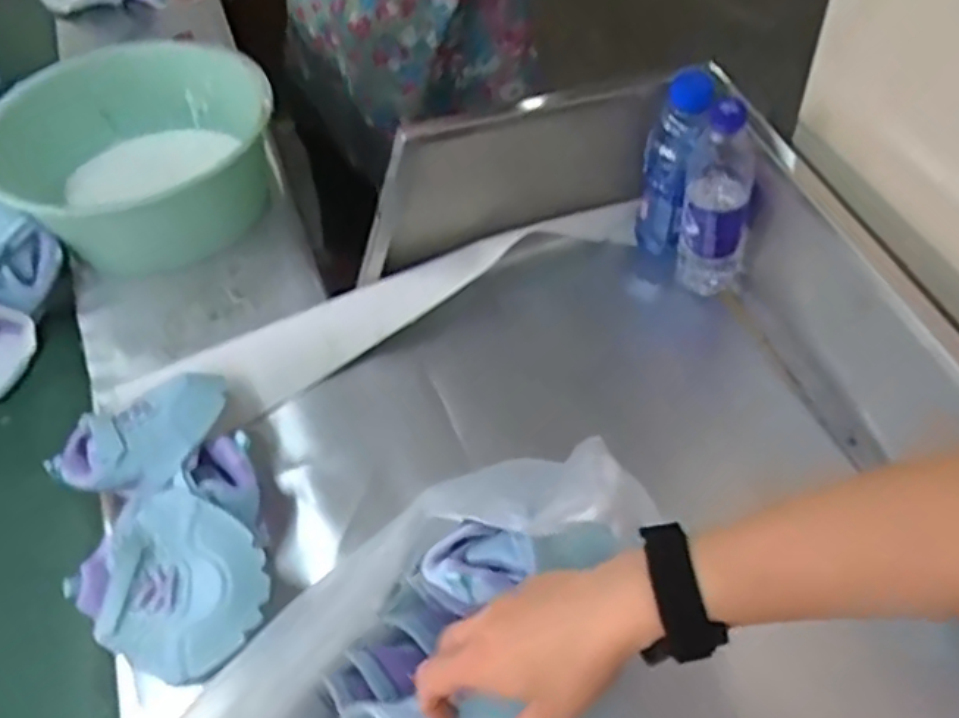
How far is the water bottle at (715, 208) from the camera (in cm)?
82.1
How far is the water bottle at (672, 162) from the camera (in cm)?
85.1
